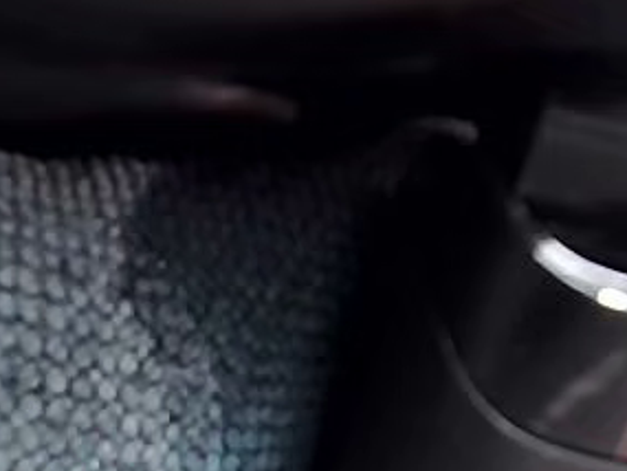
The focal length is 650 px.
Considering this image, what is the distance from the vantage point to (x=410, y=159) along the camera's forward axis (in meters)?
0.064

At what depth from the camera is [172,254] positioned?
6.0 cm

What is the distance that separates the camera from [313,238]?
0.064 m

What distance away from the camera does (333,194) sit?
6.6 centimetres

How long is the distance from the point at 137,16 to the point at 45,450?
0.113ft

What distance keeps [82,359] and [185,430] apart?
11 millimetres

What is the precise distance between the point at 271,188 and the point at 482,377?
0.026m

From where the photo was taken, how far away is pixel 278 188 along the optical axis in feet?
0.212

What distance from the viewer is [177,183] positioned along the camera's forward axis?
0.202 ft

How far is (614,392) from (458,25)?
3.0cm

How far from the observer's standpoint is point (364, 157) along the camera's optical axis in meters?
0.066

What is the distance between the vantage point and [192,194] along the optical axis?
0.062 metres

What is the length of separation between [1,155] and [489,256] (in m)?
0.042

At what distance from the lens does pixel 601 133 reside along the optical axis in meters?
0.056

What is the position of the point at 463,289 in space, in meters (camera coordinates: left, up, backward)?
(-0.012, -0.004, -0.054)

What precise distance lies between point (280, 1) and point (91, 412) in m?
0.035

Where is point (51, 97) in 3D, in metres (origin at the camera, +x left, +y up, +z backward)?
(0.021, 0.011, -0.055)

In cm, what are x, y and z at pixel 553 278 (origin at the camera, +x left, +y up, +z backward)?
(-1.8, -0.3, -5.1)
